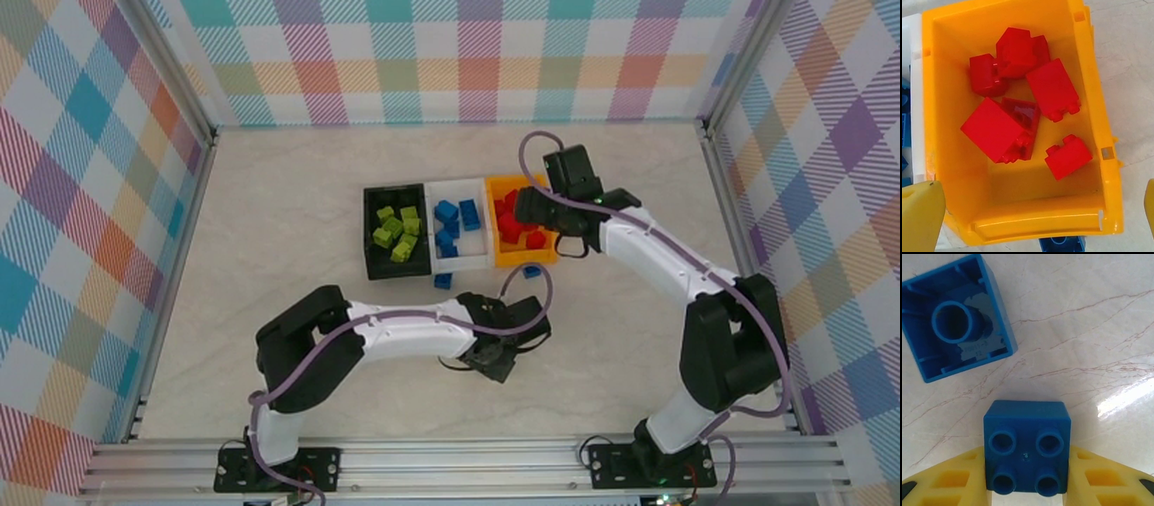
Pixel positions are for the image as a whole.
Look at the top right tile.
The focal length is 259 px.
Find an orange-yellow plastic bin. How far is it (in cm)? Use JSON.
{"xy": [1030, 10], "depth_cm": 19.2}
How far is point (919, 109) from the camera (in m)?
0.18
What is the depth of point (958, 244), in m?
0.20
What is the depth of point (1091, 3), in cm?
25.2
